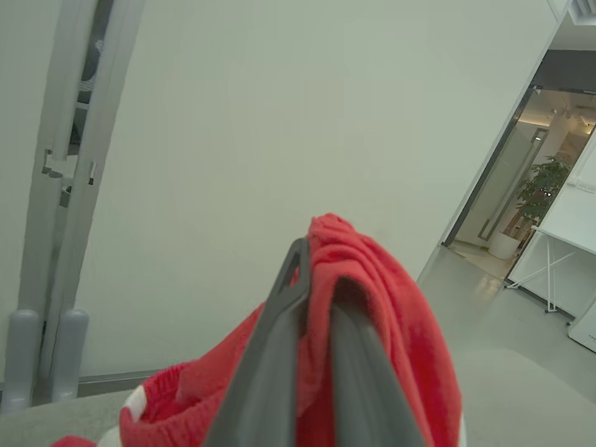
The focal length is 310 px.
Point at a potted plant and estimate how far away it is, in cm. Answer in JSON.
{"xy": [540, 188], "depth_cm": 365.5}
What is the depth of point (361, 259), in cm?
9.0
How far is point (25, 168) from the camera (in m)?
0.41
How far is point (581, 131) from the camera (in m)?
3.38
